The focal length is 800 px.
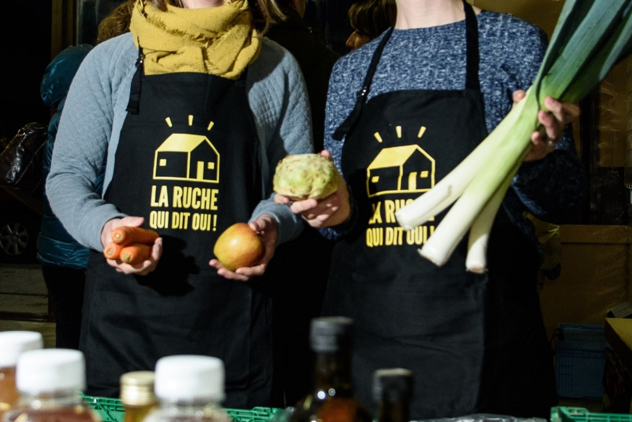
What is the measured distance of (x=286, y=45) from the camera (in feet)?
8.61

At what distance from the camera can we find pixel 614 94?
5596 mm

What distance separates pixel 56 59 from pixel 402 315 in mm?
1716

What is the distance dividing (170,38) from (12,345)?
3.79ft

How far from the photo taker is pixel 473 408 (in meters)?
1.64

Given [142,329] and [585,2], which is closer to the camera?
[585,2]

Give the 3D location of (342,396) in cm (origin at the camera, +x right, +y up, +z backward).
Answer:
(2, -17, -76)

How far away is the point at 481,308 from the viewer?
1668 millimetres

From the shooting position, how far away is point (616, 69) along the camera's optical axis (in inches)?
219

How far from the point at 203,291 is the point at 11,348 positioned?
0.98m

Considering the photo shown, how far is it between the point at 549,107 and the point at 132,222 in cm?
87

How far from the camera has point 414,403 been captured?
5.60ft

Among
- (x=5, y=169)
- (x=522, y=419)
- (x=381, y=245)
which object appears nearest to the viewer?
(x=522, y=419)

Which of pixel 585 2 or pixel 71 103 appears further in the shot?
pixel 71 103

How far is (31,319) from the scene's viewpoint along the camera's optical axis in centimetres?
673

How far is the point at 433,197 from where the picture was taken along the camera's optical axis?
1561mm

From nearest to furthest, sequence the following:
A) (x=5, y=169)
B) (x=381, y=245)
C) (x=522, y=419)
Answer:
1. (x=522, y=419)
2. (x=381, y=245)
3. (x=5, y=169)

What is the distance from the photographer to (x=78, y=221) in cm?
178

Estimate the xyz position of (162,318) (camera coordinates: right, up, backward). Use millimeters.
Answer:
(-353, -245, -1827)

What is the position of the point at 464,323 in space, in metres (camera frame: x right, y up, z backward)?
(0.31, -0.23, -1.67)

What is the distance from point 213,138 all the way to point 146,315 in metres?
0.44

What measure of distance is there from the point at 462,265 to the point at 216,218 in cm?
57

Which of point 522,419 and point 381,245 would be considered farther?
point 381,245
